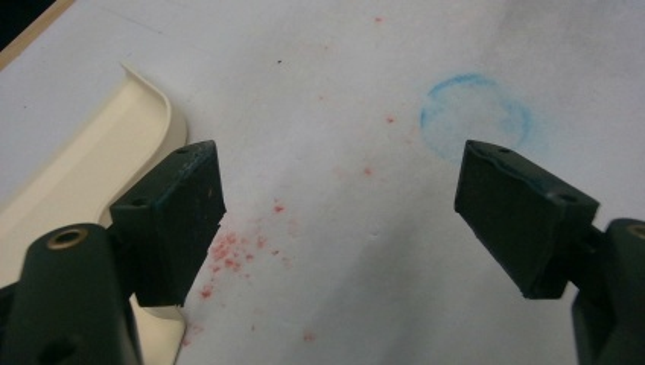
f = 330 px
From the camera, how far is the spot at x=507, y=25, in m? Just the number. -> 0.164
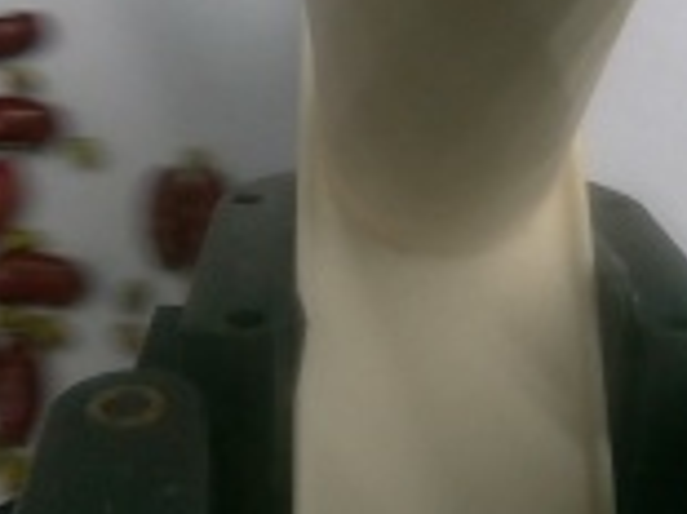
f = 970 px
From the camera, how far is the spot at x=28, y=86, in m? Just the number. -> 0.146
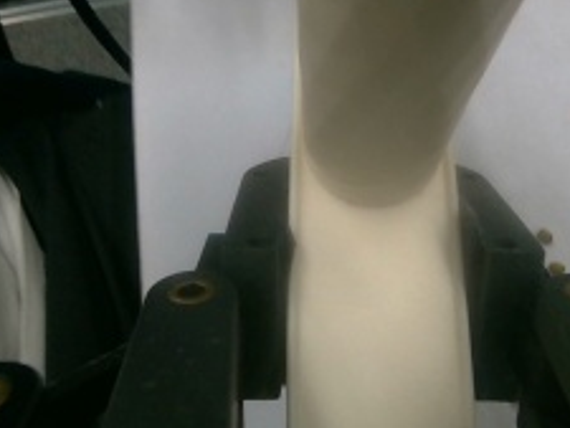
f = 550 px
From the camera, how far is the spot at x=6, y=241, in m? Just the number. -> 0.262
